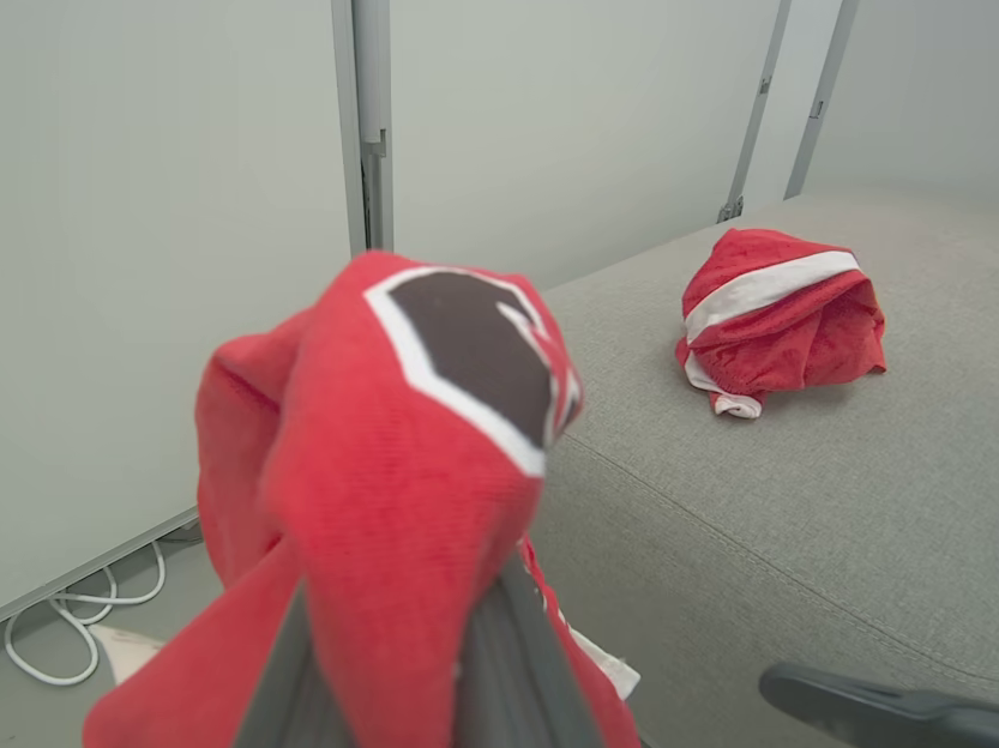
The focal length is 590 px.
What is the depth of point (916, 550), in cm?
35.5
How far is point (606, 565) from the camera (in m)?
0.456
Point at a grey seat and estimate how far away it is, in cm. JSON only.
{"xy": [885, 534], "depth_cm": 36.6}
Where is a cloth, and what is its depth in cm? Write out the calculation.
Position in the image: (783, 315)
Endpoints: (740, 230), (800, 388)
Apparent span = sqrt((800 - 740)**2 + (388 - 230)**2) = 169 px
Actual span ~ 13.3 cm
Distance = focal length * actual span / apparent span = 590 * 13.3 / 169 = 46.4 cm
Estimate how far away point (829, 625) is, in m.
0.347
